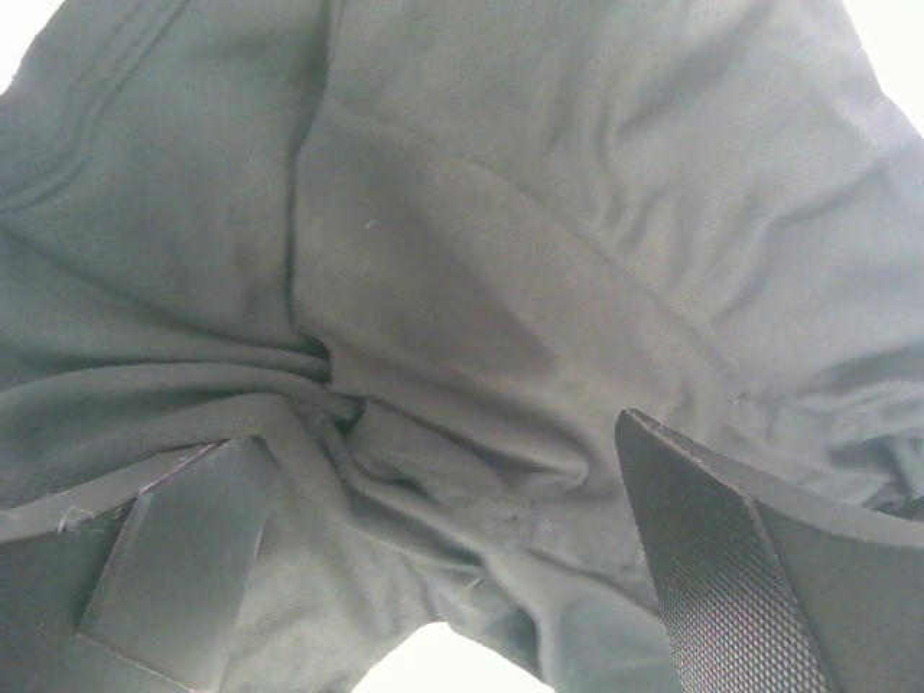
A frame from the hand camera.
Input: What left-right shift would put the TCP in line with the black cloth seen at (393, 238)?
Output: Left: 1.4 cm
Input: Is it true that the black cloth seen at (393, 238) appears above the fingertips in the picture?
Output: Yes
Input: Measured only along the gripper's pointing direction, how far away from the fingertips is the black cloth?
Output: Roughly 3.6 cm
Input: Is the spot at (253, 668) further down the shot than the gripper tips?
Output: Yes
